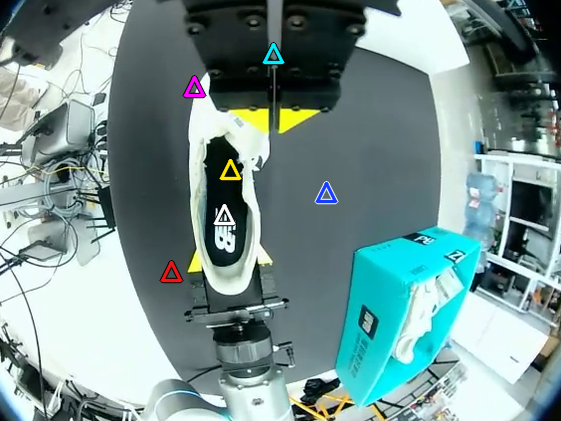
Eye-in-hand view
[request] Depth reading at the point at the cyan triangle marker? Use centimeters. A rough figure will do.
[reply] ~27 cm
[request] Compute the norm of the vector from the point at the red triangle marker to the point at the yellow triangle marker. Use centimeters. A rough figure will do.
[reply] ~19 cm
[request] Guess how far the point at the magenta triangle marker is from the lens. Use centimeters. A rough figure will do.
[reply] ~25 cm
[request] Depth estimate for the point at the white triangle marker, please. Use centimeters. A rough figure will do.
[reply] ~27 cm
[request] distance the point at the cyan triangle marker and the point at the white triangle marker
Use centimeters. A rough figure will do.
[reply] ~27 cm
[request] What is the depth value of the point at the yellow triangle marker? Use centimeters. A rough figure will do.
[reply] ~26 cm
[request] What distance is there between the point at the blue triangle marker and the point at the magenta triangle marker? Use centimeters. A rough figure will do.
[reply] ~27 cm
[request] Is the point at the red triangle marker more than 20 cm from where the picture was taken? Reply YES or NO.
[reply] YES
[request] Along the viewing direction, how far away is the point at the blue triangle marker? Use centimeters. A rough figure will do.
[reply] ~34 cm
